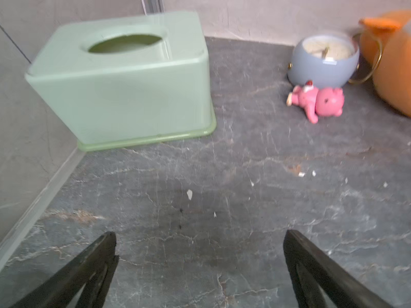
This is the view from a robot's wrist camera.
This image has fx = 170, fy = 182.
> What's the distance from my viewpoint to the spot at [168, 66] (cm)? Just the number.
16.0
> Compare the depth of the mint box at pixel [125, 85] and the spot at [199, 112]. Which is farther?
spot at [199, 112]
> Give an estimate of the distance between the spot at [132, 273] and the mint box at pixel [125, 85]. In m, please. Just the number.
0.167
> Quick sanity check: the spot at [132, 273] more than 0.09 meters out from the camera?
yep
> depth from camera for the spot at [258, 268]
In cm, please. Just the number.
15.7
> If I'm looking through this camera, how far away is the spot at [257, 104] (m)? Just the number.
0.262
